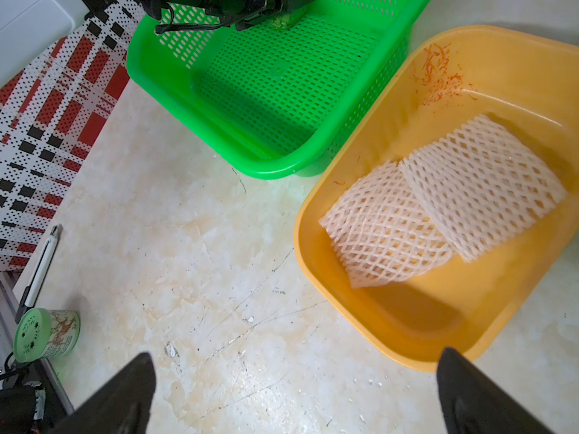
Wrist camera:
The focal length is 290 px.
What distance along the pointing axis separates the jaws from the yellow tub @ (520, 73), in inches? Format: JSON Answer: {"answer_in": 7.9}
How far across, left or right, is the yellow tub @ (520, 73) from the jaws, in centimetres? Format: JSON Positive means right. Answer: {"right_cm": 19.1}
